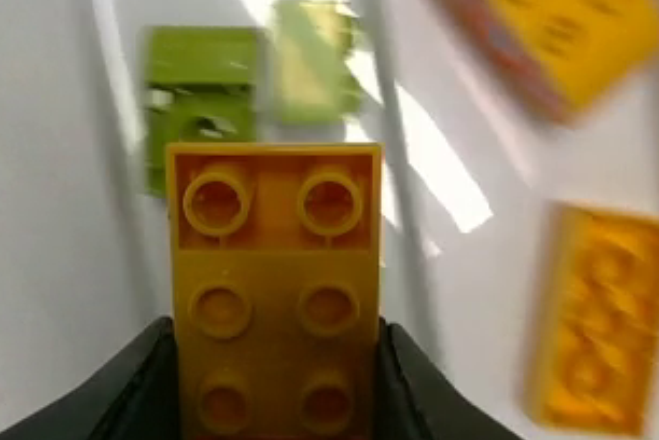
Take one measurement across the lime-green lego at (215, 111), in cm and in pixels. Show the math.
True size ≈ 2.9 cm
Edges: (147, 111), (255, 111)
Size in pixels = 255 − 147 = 108 px
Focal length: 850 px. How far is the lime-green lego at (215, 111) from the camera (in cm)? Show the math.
Depth = focal length × true size ÷ size in pixels = 850 × 2.9 ÷ 108 = 22.8 cm
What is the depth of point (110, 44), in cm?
24.7
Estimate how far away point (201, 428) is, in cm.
13.6
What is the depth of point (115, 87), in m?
0.249
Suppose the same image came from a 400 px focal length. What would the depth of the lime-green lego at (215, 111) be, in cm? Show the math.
Depth = focal length × true size ÷ size in pixels = 400 × 2.9 ÷ 108 = 10.7 cm
